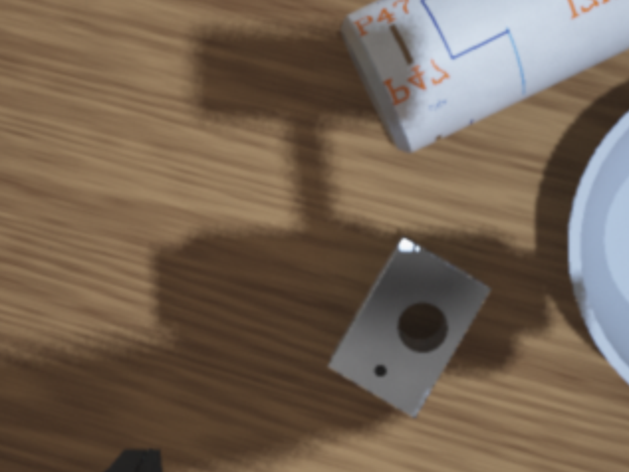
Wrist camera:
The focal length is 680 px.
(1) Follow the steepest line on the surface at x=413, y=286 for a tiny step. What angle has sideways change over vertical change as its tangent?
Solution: Approximately 90°.
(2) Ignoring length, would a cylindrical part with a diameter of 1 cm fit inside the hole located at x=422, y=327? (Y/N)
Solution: Y.
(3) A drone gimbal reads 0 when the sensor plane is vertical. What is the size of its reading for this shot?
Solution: Approximately 83°.
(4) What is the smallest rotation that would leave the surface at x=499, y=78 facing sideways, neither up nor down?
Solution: Approximately 46°.
